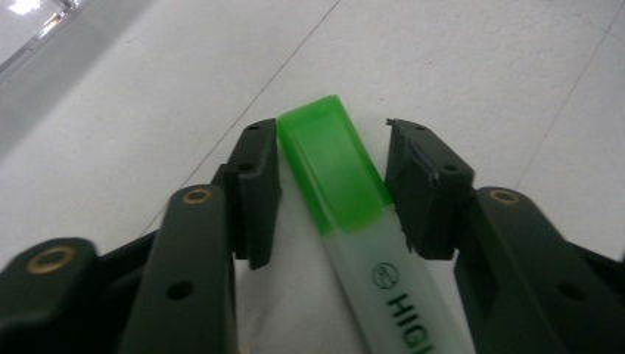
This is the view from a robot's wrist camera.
Depth order question: does the highlighter near (336, 177) come after the spot at pixel (22, 74) going away from the camera? Return a boolean. False
Depth order question: does the spot at pixel (139, 242) come after the spot at pixel (522, 65) going away from the camera? Return a boolean. False
Depth order question: does the spot at pixel (434, 55) come after the spot at pixel (460, 320) going away from the camera? Return a boolean. True
Estimate how far from the lens the spot at pixel (323, 297) is. In millimeters, please. Estimated at 100 millimetres.
What's the depth to the spot at pixel (34, 192)? In millimeters, please. 106 millimetres.
Distance between the highlighter near (336, 177) and the spot at pixel (139, 242) please
In millimeters, please. Just about 53 millimetres.
